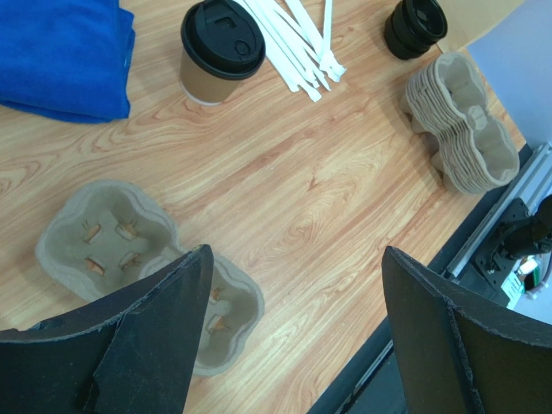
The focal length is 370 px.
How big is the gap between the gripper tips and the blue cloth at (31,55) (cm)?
approx. 36.7 cm
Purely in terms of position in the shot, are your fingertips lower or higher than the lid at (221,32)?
lower
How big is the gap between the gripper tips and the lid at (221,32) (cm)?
approx. 31.0 cm
